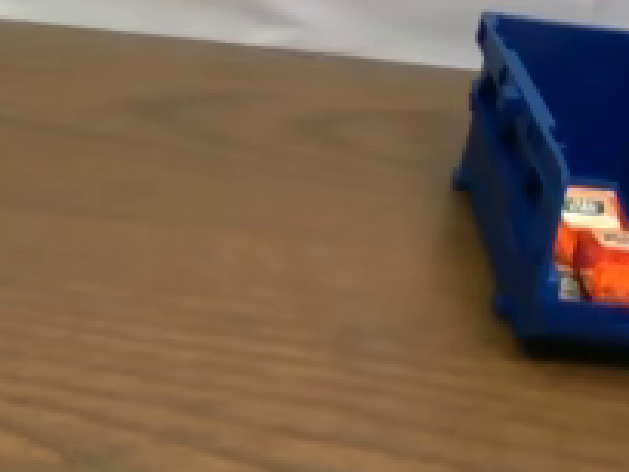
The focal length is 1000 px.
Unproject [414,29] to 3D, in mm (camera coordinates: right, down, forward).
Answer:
(59, -126, 615)

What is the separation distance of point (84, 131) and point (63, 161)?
0.03m

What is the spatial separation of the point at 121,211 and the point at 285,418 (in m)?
0.14

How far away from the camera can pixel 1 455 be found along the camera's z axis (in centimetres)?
31.3

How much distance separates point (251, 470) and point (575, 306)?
13.6 centimetres

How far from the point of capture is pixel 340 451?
341 mm

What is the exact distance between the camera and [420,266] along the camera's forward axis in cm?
44.1

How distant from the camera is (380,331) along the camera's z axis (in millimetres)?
399

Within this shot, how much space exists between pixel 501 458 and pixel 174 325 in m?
0.13

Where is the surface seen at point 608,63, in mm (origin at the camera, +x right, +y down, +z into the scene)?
(138, -83, 492)

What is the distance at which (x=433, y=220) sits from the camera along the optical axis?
476 millimetres

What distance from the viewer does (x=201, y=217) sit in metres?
0.45

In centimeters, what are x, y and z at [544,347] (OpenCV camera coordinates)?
(8.9, 4.3, 40.6)

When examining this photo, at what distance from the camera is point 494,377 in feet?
1.27

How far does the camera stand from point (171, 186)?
0.46 m

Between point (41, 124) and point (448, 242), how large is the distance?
20.8cm

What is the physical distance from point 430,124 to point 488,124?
0.343 feet

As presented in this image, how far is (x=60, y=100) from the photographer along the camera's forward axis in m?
0.52
